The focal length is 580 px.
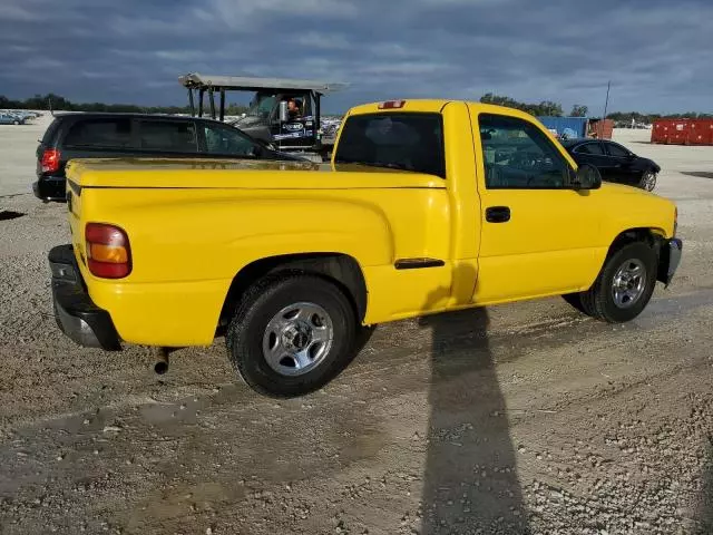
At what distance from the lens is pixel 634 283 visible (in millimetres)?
5266

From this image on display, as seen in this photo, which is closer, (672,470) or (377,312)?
(672,470)

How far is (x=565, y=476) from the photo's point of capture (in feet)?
9.66

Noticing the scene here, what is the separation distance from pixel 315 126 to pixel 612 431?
1269cm

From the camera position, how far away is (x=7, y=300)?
523 centimetres

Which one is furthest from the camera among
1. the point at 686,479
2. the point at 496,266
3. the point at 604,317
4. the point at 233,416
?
the point at 604,317

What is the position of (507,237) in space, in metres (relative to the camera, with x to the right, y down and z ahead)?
(1.09, -0.21, 4.18)

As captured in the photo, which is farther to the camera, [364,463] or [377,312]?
[377,312]

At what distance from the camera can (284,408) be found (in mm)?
3598

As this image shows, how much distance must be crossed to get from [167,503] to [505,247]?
2758mm

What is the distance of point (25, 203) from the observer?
10664mm

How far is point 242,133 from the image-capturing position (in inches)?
386

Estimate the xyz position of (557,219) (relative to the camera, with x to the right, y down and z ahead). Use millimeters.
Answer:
(1523, -367, 4398)

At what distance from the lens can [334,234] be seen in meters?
3.43

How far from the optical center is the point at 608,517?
104 inches

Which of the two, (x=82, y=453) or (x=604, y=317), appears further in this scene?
(x=604, y=317)

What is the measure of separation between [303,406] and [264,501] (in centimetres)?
95

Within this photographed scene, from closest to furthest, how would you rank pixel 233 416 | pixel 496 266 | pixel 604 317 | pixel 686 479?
1. pixel 686 479
2. pixel 233 416
3. pixel 496 266
4. pixel 604 317

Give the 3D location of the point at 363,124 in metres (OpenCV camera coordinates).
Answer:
(0.06, -1.20, 4.89)

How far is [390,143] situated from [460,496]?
270cm

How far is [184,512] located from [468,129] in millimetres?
2929

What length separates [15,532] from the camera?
247 centimetres

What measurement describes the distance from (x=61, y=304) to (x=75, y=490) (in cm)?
105
